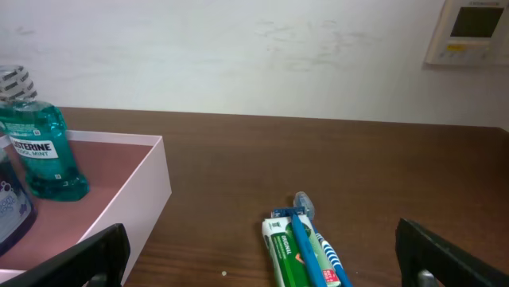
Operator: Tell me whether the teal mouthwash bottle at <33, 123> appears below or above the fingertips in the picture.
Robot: above
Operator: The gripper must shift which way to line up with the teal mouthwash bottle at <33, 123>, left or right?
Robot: left
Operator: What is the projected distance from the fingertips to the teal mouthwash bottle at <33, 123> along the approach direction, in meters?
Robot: 0.195 m
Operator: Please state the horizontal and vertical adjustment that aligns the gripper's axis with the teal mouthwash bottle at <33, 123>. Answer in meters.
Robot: left by 0.246 m, then down by 0.027 m
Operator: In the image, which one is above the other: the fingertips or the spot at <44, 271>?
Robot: the fingertips
